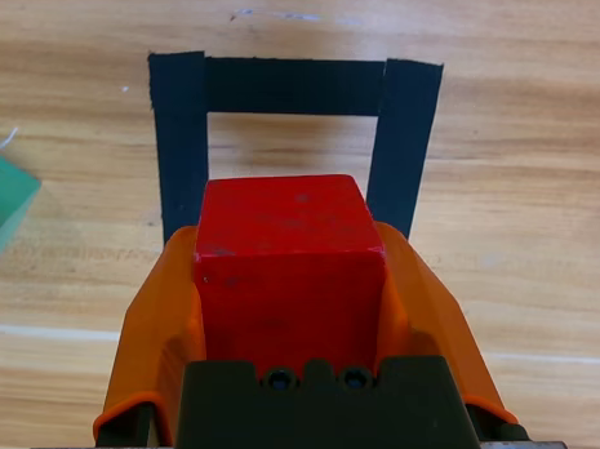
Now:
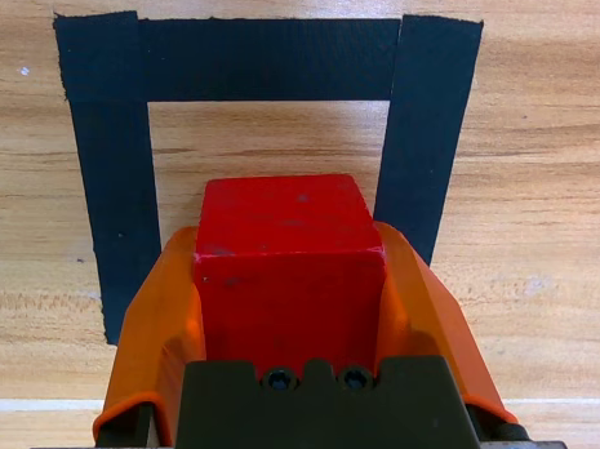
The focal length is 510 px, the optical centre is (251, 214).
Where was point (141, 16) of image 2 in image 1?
[207, 54]
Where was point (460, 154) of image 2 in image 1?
[429, 157]
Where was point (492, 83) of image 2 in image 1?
[451, 107]
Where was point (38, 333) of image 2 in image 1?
[114, 278]
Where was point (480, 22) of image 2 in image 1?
[441, 65]
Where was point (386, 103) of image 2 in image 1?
[375, 118]
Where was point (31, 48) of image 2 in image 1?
[131, 73]
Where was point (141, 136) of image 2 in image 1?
[201, 136]
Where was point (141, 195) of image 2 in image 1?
[198, 178]
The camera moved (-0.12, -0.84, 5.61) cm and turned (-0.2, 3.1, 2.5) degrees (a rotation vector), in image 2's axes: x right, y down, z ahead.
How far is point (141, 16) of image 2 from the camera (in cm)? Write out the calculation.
Match in image 1: (207, 54)
Lens distortion: small
Without the rotation = (207, 54) rotated by (0.2, -3.1, -2.5) degrees = (172, 54)
Parallax in y = 54 − 16 = 38 px
Pixels from centre = 54 − 214 = -160 px
Depth = (focal length × move down − pixels from centre × move ahead) / parallax = (510 × (-0.84) − (-160) × 5.61) / 38 = (-428.4 − (-897.6)) / 38 = 469.2 / 38 = 12.3 cm
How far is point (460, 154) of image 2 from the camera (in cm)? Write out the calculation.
Match in image 1: (429, 157)
Lens distortion: small
Without the rotation = (429, 157) rotated by (0.2, -3.1, -2.5) degrees = (396, 149)
Parallax in x = 396 − 460 = -64 px
Pixels from centre = 396 − 251 = 145 px
Depth = (focal length × move right − pixels from centre × move ahead) / parallax = (510 × (-0.12) − 145 × 5.61) / (-64) = (-61.2 − 813.45) / (-64) = -874.65 / (-64) = 13.7 cm
